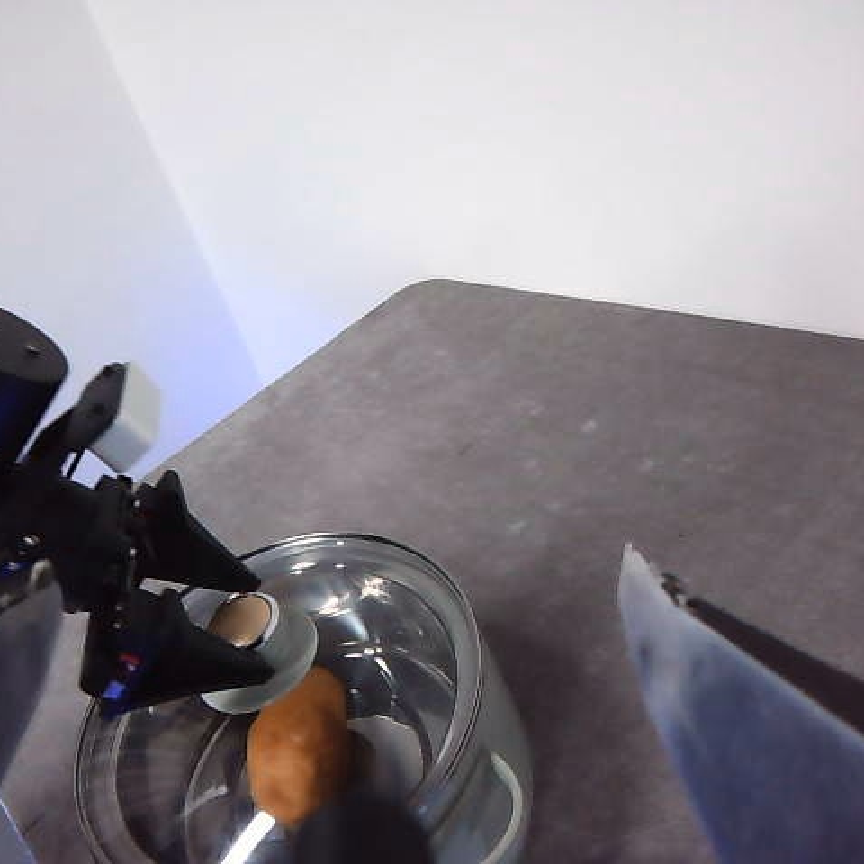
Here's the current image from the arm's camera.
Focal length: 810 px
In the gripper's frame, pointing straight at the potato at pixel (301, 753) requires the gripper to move down.
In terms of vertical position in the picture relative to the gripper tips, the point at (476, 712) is further down.
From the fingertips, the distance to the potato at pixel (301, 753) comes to 36.1 centimeters.
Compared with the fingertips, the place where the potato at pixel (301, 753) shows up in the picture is lower.
